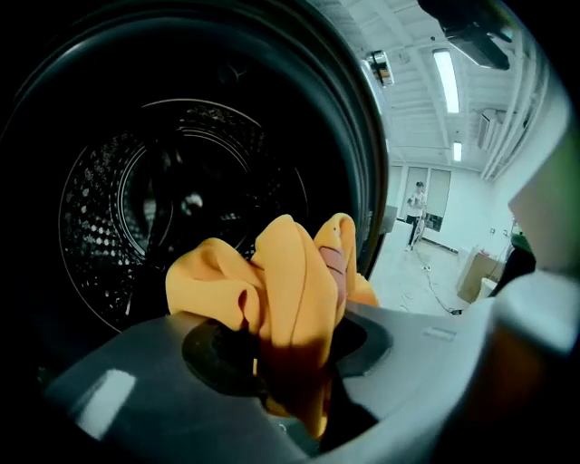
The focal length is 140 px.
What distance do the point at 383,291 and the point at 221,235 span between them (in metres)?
1.613

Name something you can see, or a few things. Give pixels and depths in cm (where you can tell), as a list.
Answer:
- dark drum [163, 199]: 33.8 cm
- folds [291, 291]

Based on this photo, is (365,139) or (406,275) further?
(406,275)

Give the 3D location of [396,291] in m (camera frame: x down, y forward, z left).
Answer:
(0.689, 1.206, -1.216)

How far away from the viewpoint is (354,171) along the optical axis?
0.128m

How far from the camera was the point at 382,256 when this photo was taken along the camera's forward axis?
207.7 cm

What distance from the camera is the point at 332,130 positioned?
9.5cm

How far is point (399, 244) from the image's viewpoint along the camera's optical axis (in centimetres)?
228.9

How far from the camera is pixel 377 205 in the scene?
18.8cm

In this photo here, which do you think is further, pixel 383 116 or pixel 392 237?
pixel 392 237

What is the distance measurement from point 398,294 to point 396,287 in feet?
0.470

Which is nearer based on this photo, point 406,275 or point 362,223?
point 362,223

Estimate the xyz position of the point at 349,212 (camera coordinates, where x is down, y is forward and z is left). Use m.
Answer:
(-0.021, 0.158, -0.076)

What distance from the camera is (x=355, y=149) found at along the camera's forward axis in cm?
11.8

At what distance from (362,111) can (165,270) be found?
607mm

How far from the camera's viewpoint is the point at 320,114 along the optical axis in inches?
3.32

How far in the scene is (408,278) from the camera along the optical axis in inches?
56.37
